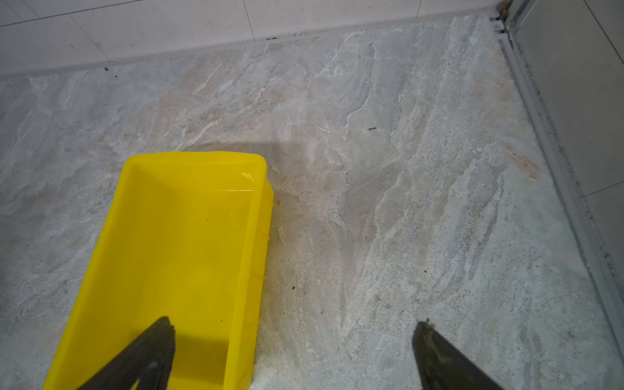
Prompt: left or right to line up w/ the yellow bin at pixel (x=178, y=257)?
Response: Left.

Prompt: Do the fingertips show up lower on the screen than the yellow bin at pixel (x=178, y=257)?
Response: Yes.

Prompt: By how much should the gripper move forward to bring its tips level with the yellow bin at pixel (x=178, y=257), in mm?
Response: 170 mm.

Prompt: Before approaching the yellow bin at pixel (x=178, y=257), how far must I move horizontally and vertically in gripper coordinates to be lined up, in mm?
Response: Left by 162 mm, down by 102 mm.

